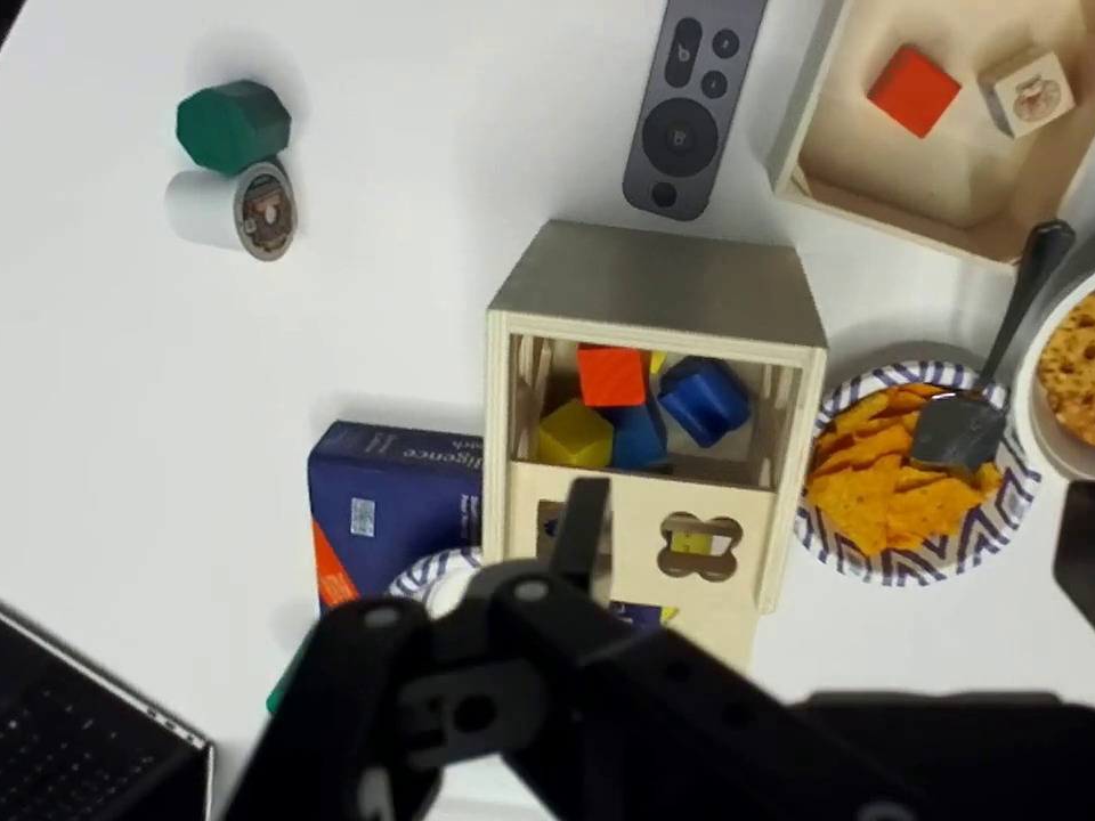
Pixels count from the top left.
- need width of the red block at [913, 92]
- Roughly 3.5 cm.
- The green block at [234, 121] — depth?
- Roughly 39.6 cm.
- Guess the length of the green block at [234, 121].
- Roughly 5.3 cm.
